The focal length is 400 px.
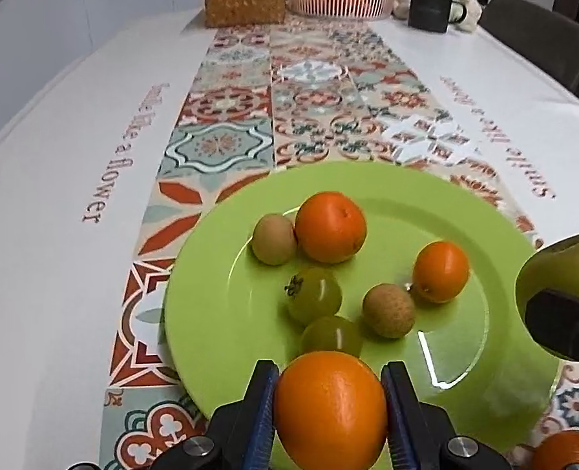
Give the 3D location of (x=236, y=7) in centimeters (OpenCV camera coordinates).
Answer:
(-11.2, -44.7, 68.4)

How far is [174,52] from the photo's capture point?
596 millimetres

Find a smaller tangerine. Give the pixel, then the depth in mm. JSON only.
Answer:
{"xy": [441, 271], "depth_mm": 196}

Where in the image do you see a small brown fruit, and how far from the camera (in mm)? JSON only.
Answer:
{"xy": [274, 239], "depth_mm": 218}

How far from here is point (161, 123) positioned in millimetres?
395

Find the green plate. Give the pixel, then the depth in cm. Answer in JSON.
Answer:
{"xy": [218, 254], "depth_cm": 22.8}

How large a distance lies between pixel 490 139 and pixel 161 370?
36.6 cm

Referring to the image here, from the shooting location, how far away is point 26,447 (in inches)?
6.09

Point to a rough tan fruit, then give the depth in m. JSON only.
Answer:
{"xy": [388, 310], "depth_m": 0.184}

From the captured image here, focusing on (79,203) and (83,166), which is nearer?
(79,203)

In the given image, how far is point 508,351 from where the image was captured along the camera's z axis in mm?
175

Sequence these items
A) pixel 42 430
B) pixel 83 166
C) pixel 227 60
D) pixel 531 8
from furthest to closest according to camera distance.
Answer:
1. pixel 531 8
2. pixel 227 60
3. pixel 83 166
4. pixel 42 430

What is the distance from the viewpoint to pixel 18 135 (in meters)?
0.427

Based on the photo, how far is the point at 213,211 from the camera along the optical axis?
24.8 cm

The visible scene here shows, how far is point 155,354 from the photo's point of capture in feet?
0.651

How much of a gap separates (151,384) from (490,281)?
20.0cm

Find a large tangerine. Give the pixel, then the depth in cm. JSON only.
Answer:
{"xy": [331, 228], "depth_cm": 21.1}

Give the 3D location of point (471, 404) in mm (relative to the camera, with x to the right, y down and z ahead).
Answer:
(83, 77, 157)

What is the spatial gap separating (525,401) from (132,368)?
199 millimetres

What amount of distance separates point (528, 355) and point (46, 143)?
1.626ft

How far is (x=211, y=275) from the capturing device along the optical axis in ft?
0.709

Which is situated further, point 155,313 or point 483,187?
point 483,187
